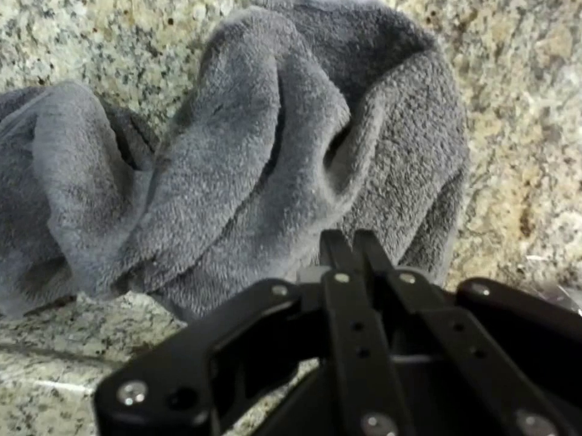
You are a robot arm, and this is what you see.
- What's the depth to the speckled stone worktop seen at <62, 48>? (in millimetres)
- That's 338 millimetres.
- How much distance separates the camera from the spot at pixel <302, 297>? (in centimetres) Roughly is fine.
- Roughly 13 centimetres from the viewpoint.
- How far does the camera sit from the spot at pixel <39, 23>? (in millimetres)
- Close to 330 millimetres.
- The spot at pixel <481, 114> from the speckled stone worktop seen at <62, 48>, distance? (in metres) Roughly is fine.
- roughly 0.34 metres
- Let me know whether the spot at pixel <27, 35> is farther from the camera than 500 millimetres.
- no
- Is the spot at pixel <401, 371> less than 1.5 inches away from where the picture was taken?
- no
